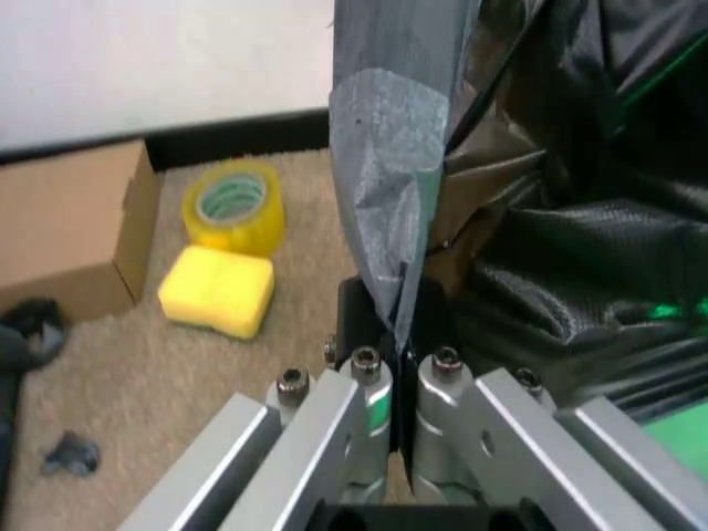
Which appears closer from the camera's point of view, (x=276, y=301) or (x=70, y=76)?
(x=276, y=301)

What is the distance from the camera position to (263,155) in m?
0.56

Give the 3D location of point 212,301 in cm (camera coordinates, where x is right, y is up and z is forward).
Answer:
(-13.8, -2.6, 35.4)

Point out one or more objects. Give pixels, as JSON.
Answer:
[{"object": "bag", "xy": [552, 221]}]

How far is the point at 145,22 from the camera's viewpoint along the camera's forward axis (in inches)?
17.71

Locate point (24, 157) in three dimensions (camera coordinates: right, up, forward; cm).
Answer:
(-47.6, 11.9, 51.7)

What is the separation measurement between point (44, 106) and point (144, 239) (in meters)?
0.24

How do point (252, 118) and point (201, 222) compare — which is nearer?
point (201, 222)

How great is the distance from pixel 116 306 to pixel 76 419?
0.09m

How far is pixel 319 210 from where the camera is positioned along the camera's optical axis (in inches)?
18.79

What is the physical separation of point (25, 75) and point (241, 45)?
279 millimetres

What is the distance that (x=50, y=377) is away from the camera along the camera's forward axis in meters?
0.33

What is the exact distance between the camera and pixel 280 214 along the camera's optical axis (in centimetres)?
43.8

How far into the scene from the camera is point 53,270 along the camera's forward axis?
0.35 metres

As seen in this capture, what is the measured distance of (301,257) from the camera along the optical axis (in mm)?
428

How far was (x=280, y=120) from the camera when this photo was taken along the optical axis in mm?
538

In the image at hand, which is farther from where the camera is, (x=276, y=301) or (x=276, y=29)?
(x=276, y=29)

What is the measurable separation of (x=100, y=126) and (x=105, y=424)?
35.7 cm
